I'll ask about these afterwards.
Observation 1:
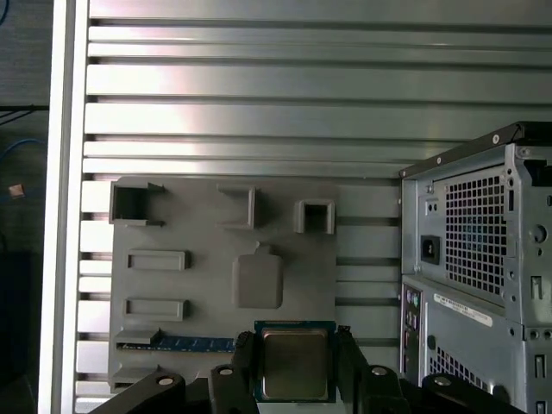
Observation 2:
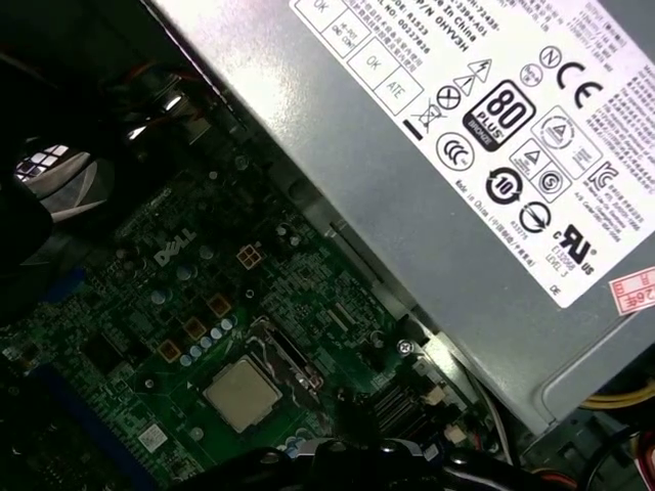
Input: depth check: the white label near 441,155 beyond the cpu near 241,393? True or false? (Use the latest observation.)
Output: False
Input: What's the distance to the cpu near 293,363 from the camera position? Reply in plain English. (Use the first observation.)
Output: As far as I can tell, the cpu near 293,363 is 15.2 centimeters from the camera.
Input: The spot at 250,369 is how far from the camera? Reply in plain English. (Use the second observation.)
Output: As far as I can tell, the spot at 250,369 is 21.6 centimeters from the camera.
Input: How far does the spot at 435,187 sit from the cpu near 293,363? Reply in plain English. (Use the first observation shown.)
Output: The straight-line distance between the cpu near 293,363 and the spot at 435,187 is 21.1 centimeters.
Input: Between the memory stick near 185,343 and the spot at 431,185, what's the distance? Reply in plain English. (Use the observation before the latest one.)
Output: The distance from the memory stick near 185,343 to the spot at 431,185 is 26.5 centimeters.
